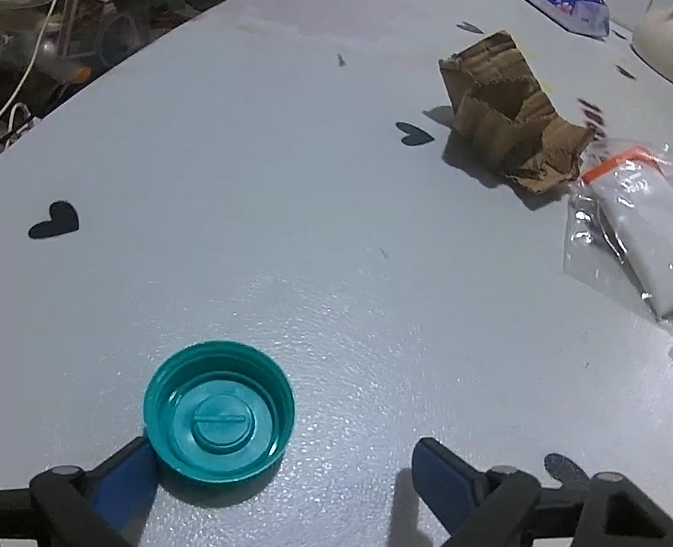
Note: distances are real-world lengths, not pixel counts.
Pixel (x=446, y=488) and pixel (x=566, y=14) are 653 millimeters apart.
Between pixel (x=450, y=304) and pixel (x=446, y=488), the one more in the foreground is pixel (x=446, y=488).
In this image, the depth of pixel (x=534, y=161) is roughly 277 millimeters.
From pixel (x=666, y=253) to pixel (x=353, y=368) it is 205 millimeters.
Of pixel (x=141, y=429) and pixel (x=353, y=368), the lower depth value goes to pixel (x=141, y=429).
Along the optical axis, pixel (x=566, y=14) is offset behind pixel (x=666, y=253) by 297 millimeters.
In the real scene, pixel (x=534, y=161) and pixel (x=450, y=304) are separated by 127 millimeters, point to point.
